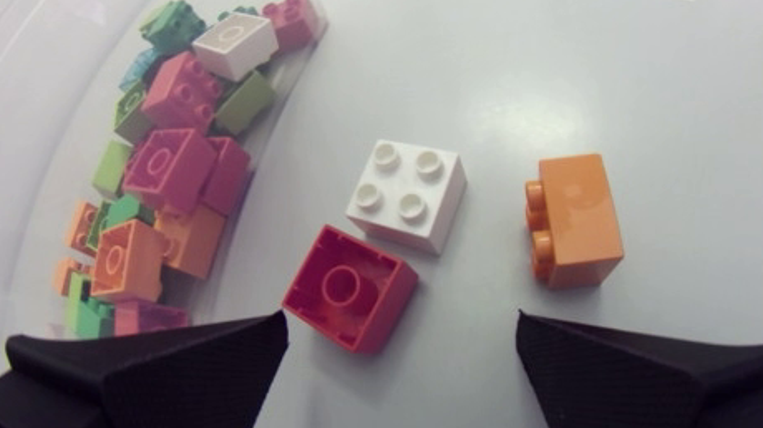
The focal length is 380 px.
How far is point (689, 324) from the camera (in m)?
0.096
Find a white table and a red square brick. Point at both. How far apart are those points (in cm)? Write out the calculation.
White table: at (682, 153), depth ~ 11.6 cm
Red square brick: at (350, 287), depth ~ 12.3 cm
Gap across the image ~ 13.7 cm
Depth gap = 12.3 - 11.6 = 0.7 cm
Total distance = sqrt(gap across the image**2 + depth gap**2) = sqrt(13.7**2 + 0.7**2) = 13.7 cm
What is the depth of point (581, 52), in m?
0.146
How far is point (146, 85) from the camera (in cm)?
10.2
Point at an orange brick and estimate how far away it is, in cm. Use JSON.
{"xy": [574, 218], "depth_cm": 9.2}
